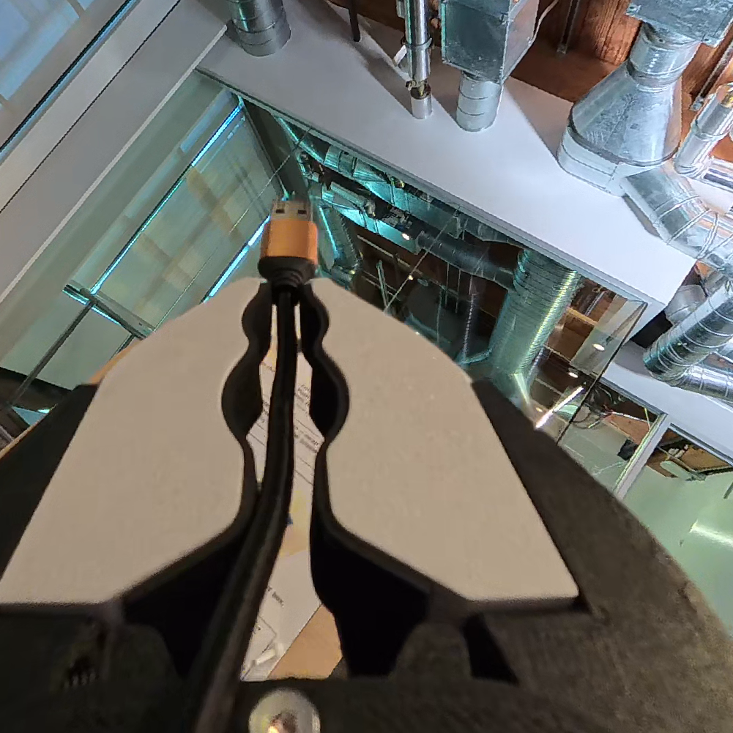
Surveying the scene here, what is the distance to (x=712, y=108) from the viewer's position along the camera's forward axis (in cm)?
223.0

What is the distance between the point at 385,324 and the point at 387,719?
0.226 ft

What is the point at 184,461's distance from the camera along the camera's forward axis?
8.0cm

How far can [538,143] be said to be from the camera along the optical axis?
304.9cm

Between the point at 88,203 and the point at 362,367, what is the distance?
3.931 m

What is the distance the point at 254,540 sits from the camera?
0.250ft

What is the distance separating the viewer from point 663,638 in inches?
2.67

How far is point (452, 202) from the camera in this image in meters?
3.096

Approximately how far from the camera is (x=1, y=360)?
3.343 meters

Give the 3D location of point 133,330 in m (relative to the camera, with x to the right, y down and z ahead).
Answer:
(-1.725, -0.276, 4.077)

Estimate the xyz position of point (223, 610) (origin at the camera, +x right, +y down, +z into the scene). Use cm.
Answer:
(-1.7, 2.7, 6.8)

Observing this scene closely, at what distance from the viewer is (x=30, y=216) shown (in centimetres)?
313.8

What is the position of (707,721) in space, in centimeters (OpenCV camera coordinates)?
(3.0, 3.2, 6.2)

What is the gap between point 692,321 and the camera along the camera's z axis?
10.088 ft
